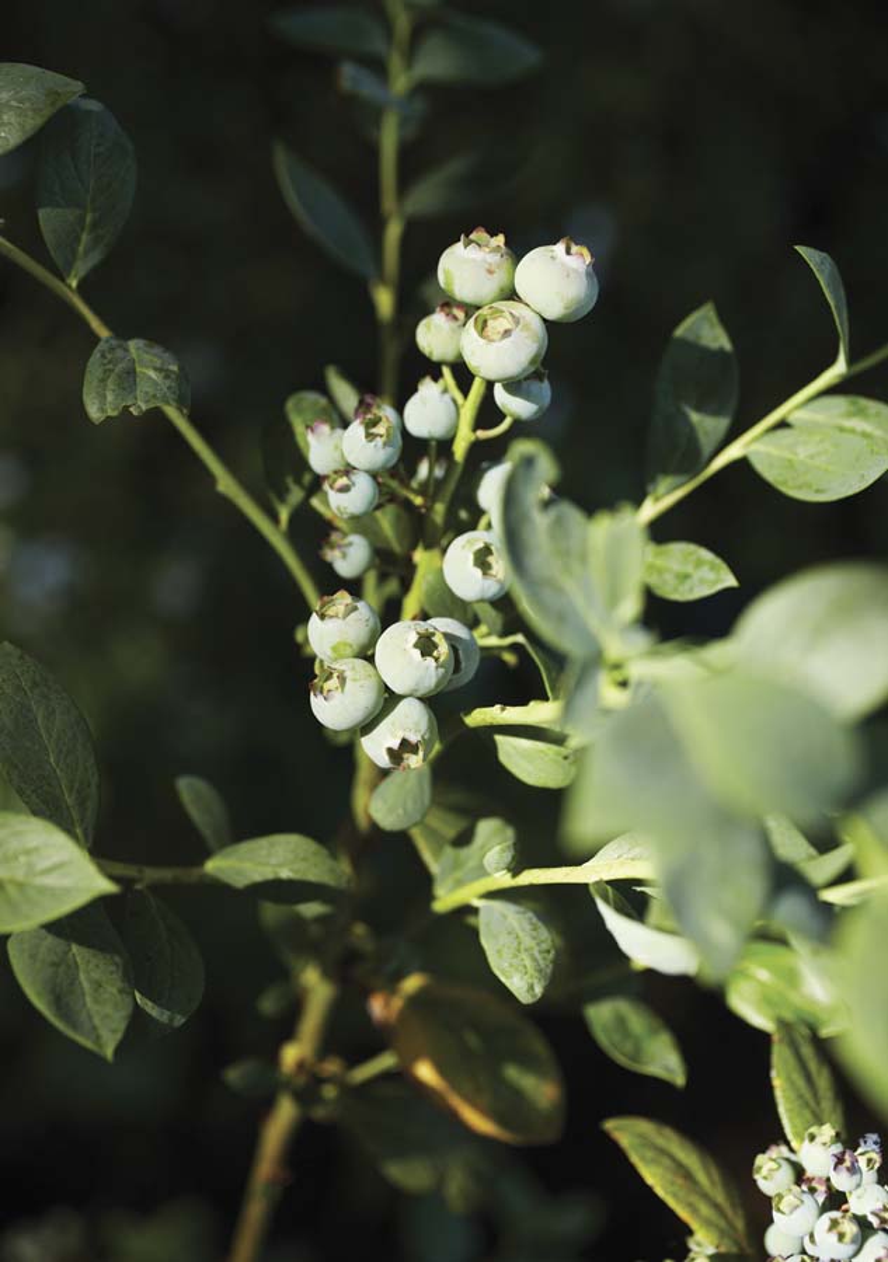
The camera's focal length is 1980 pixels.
Query: Not the length, the width: how wide is the unripe blueberry at (557,281) (centimeters)?
Result: 1.2 centimetres
Query: How long is the cluster of unripe blueberry at (378,460) from one end to the other (centimeters)?
Result: 7.4 centimetres
Query: the green leaf at (692,400) vs the unripe blueberry at (557,281), which is further away
Result: The green leaf
